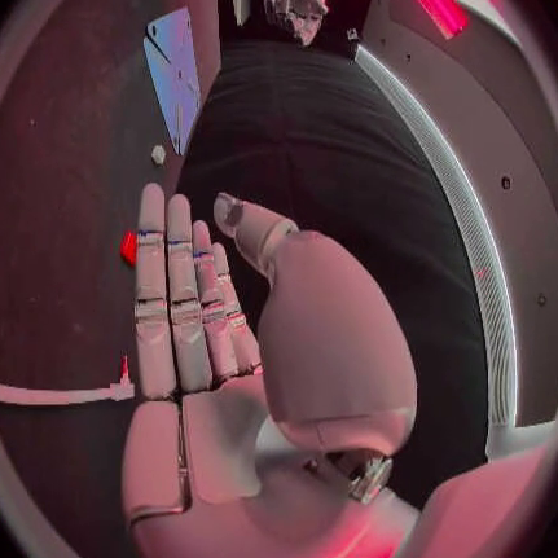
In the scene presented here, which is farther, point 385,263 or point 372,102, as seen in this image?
point 372,102

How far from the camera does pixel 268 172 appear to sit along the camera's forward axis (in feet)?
2.54

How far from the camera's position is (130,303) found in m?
0.17

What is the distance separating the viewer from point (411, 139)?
3.227 ft

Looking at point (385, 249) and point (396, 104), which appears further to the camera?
point (396, 104)

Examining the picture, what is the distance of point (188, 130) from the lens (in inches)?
11.91

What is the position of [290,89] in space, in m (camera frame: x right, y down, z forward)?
(0.103, -1.160, 1.032)

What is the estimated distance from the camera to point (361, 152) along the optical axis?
86.5 cm

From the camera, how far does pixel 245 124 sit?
87.6 cm

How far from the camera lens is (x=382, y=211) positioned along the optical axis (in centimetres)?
76.3

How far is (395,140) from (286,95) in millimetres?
840

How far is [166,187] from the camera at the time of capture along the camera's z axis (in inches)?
9.85

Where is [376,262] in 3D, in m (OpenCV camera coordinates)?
(0.426, -0.056, 0.697)

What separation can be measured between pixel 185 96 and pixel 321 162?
71.9 centimetres

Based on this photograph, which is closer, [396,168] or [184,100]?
[184,100]

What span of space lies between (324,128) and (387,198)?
0.51 meters

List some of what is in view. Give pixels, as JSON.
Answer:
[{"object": "stick", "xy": [43, 392]}, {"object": "paper", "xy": [175, 66]}]

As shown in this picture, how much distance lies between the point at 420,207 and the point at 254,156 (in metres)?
0.97
